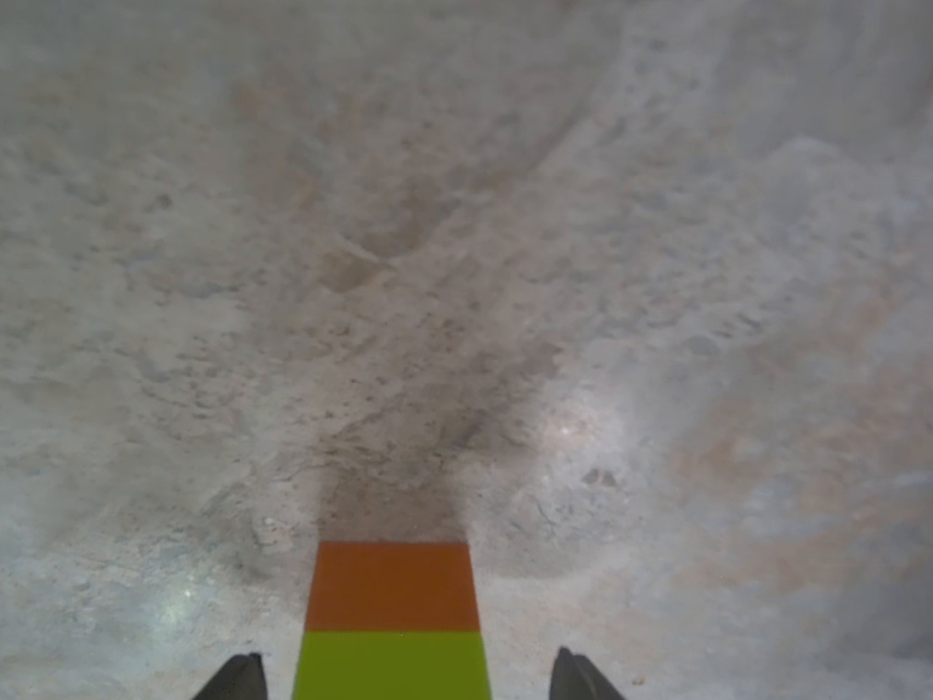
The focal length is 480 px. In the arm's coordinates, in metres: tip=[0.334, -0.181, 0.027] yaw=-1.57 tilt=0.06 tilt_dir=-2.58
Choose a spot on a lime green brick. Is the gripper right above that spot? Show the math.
Lime green brick: at (390, 693)
Where the gripper would land: (408, 613)
Gap right in the image ~ -0.003 m
Gap up in the image ~ 0.016 m (measured in the arm's xy plane; from this camera angle, the point appears below the landing spot)
Image right, in the arm's axes = (cos(yaw), sin(yaw)) = (cos(-1.57), sin(-1.57)) = (0.001, -1.000)
Image up, in the arm's axes = (-sin(yaw), cos(yaw)) = (1.000, 0.001)
Move = gap right * image right + gap up * image up = -0.003 * (0.001, -1.000) + 0.016 * (1.000, 0.001) = (0.016, 0.003) m
Goal = tip + move = (0.334, -0.181) + (0.016, 0.003) = (0.350, -0.178) m
Distance to move = sqrt(0.016**2 + 0.003**2) = 0.016 m
Lined up (within 0.02 m)? 0.016 < 0.02, so yes
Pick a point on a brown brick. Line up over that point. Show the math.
Brown brick: at (393, 588)
Where the gripper would land: (408, 613)
Gap right in the image ~ -0.002 m
Gap up in the image ~ 0.019 m
Image right, in the arm's axes = (cos(yaw), sin(yaw)) = (cos(-1.57), sin(-1.57)) = (0.001, -1.000)
Image up, in the arm's axes = (-sin(yaw), cos(yaw)) = (1.000, 0.001)
Move = gap right * image right + gap up * image up = -0.002 * (0.001, -1.000) + 0.019 * (1.000, 0.001) = (0.019, 0.002) m
Goal = tip + move = (0.334, -0.181) + (0.019, 0.002) = (0.353, -0.179) m
Distance to move = sqrt(0.019**2 + 0.002**2) = 0.019 m
Lined up before the move (within 0.02 m)? 0.019 < 0.02, so yes
